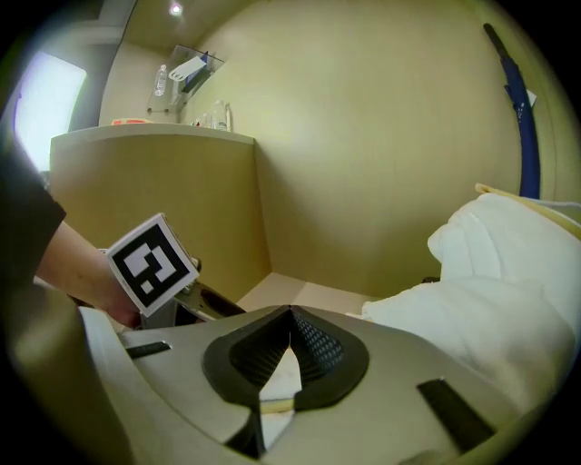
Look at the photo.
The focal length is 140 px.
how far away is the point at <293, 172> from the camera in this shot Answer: Approx. 409 millimeters.
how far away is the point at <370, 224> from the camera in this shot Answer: Approx. 350 millimeters.
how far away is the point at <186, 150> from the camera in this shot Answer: Approx. 257 millimeters.
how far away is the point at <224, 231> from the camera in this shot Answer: Approx. 402 millimeters.
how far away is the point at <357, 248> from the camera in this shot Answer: Approx. 392 millimeters.
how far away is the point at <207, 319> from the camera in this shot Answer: Approx. 119 millimeters.
